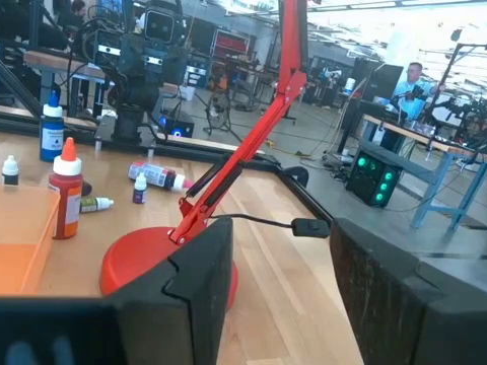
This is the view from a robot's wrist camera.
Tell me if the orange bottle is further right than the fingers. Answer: No.
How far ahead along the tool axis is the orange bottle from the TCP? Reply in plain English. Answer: That'd be 9.5 in.
